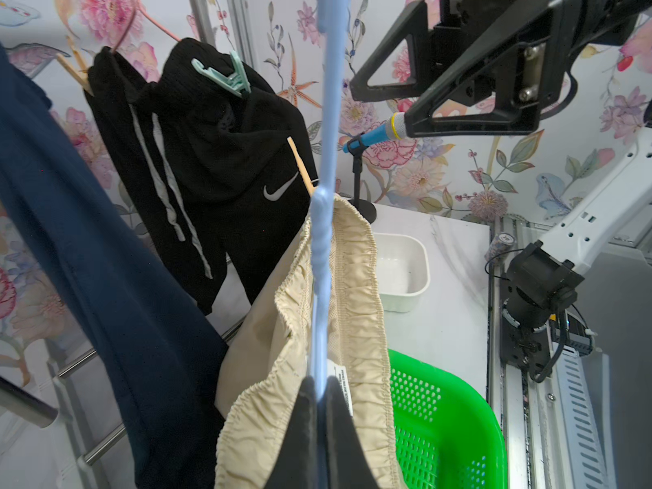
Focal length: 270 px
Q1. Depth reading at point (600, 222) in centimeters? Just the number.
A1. 38.4

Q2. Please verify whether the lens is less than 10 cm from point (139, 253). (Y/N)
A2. N

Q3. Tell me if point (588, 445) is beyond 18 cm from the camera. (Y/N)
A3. Y

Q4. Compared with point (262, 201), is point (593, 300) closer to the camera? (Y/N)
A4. N

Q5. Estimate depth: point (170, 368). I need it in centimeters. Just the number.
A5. 26.6

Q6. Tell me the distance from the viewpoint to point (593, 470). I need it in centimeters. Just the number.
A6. 36.3

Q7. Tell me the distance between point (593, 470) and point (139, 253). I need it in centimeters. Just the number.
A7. 57.7

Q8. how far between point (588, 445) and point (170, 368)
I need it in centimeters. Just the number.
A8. 53.6

